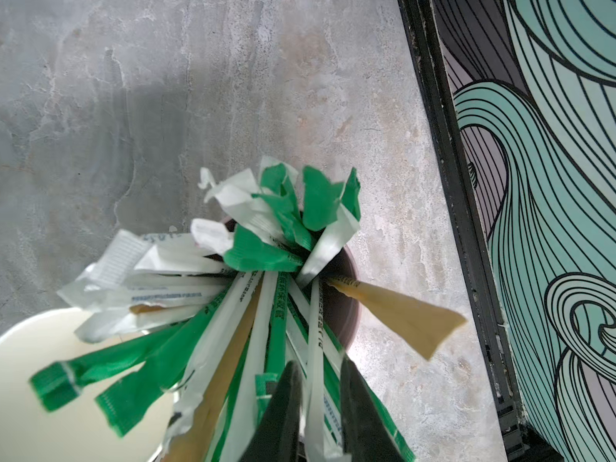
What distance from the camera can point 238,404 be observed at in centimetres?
10.3

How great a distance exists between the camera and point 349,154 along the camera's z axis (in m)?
0.30

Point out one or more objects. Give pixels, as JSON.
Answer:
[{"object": "white straw", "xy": [314, 312]}]

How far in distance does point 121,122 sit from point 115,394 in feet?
0.92

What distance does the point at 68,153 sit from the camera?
27.5 centimetres

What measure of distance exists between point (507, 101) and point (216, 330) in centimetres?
35.8

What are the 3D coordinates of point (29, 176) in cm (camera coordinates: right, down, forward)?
(-27.9, -5.1, 27.3)

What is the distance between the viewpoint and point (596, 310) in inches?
10.20

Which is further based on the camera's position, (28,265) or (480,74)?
(480,74)

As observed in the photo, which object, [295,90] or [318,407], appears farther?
[295,90]

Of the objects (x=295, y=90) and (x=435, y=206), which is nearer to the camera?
(x=295, y=90)

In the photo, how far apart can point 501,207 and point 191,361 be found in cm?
38.7

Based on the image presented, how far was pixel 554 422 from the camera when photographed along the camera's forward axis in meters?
0.36

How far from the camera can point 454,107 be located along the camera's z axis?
0.36 metres

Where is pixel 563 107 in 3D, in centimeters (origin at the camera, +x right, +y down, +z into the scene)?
(24.0, -10.9, 23.2)

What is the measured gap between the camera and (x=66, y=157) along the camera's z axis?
275 mm

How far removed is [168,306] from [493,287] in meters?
0.44

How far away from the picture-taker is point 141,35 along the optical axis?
272 mm
